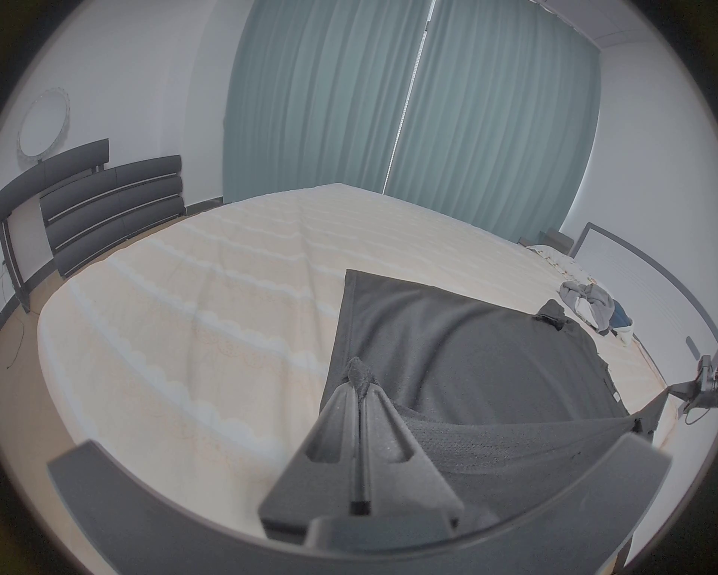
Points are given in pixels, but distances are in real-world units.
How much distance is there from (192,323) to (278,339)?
0.090 metres

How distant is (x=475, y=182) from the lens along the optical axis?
1.259 metres

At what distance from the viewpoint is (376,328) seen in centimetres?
20.4

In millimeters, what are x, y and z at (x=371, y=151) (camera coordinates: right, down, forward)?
(103, -1049, 1302)

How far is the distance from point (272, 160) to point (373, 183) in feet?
3.143

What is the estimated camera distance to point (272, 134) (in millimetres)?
1336

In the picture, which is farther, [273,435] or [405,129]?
[405,129]

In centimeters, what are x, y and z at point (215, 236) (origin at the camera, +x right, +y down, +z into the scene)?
(-26.1, -9.4, 29.8)

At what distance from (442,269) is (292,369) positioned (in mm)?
348

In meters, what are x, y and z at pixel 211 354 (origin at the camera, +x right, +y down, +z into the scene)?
(-0.126, 0.057, 0.136)

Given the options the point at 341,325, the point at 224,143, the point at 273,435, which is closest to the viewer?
the point at 273,435

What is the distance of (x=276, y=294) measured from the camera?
21.7 centimetres

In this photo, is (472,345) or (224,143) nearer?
(472,345)

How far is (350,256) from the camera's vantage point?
0.338m

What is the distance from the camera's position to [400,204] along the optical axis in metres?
1.008

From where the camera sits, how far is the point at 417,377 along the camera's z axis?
6.38 inches

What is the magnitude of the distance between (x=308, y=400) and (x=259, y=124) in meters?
2.094

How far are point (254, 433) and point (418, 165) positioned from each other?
5.427ft

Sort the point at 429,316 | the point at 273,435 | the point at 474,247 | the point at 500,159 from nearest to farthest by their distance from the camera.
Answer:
the point at 273,435 → the point at 429,316 → the point at 474,247 → the point at 500,159

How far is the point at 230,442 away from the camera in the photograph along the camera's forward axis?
0.091m

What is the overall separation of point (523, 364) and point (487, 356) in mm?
69

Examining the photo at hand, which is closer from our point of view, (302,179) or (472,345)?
(472,345)

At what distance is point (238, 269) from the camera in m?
0.238
